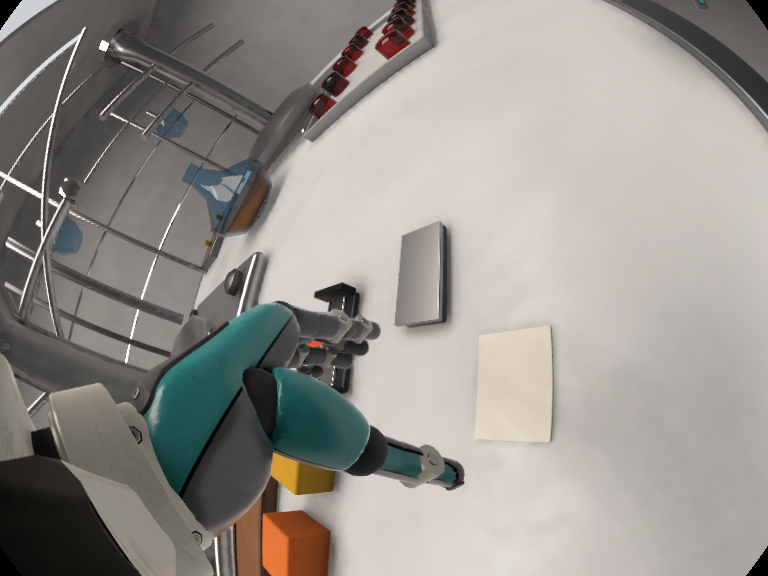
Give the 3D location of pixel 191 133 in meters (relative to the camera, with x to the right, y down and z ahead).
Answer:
(-2.941, -2.360, 3.085)

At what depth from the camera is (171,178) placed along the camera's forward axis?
2.85 meters

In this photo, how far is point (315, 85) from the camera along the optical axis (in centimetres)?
110.3

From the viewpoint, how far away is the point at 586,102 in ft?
0.53

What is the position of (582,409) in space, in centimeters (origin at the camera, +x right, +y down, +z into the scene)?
(10.9, 6.7, 11.6)

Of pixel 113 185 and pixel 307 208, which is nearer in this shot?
pixel 307 208

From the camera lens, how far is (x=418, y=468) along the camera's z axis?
67 mm

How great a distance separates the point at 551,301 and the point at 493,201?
98 millimetres

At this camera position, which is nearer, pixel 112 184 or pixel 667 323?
pixel 667 323

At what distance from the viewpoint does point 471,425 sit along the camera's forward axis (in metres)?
0.16

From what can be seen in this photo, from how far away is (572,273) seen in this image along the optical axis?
0.480ft

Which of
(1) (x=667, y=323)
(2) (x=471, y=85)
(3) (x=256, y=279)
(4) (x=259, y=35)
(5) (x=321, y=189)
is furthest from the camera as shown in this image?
(4) (x=259, y=35)

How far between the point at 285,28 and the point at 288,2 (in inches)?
16.29

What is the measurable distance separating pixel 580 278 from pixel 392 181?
246 millimetres

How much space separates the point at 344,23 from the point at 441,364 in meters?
4.14

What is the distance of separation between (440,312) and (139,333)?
3635 millimetres

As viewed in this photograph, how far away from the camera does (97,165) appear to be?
938mm

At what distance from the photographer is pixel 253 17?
217.0cm

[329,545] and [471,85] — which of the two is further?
[471,85]

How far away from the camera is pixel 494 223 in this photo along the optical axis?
0.20 m

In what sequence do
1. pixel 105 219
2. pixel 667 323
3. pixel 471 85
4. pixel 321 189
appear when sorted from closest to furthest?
pixel 667 323
pixel 471 85
pixel 321 189
pixel 105 219

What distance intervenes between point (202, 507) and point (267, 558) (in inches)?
11.86

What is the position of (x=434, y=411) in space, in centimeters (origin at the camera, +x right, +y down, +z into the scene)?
(3.6, 8.8, 18.3)
